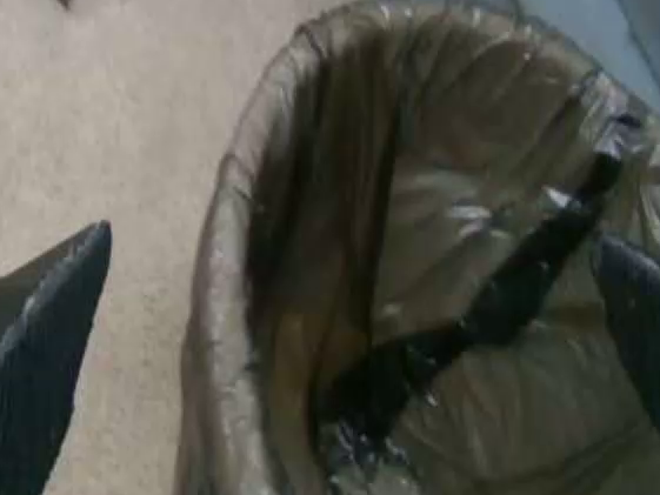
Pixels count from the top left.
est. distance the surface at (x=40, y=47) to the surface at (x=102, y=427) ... 10.6 in
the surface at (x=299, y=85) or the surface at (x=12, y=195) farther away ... the surface at (x=12, y=195)
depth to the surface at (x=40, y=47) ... 18.9 in
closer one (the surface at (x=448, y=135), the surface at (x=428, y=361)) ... the surface at (x=448, y=135)
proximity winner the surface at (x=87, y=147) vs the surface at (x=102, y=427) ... the surface at (x=102, y=427)
